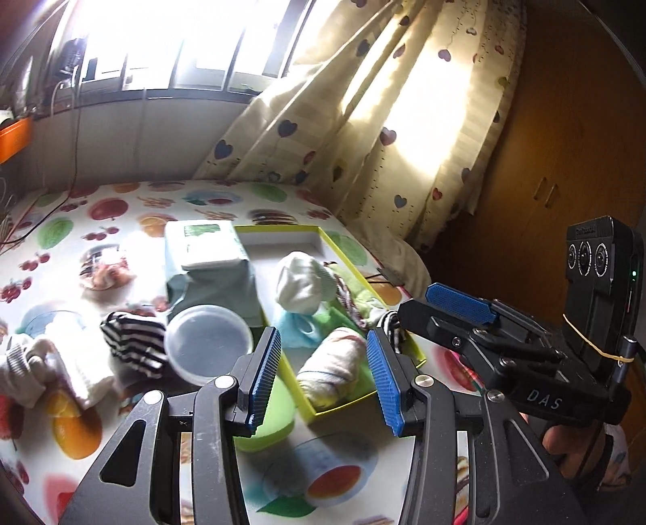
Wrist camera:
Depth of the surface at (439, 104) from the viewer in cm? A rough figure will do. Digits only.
59
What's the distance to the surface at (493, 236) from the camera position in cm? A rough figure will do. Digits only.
81
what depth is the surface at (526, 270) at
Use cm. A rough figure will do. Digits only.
70
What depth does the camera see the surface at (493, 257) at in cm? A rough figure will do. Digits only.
82
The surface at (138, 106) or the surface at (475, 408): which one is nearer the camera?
surface at (475, 408)
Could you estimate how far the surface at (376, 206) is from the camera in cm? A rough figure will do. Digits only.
87
